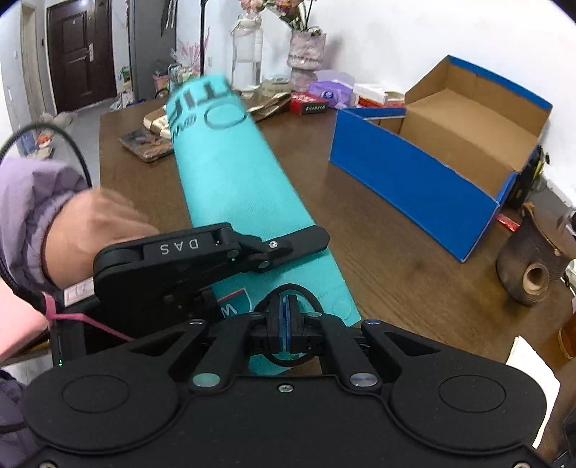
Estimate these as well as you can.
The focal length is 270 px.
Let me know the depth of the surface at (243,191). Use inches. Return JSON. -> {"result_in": 7}
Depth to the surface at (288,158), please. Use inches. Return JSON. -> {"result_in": 18}
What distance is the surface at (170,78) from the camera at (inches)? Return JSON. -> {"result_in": 74}
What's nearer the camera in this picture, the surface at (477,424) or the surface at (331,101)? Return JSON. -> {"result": "surface at (477,424)"}
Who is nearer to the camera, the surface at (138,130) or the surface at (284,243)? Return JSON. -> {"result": "surface at (284,243)"}
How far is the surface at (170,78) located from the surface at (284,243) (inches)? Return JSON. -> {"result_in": 96}
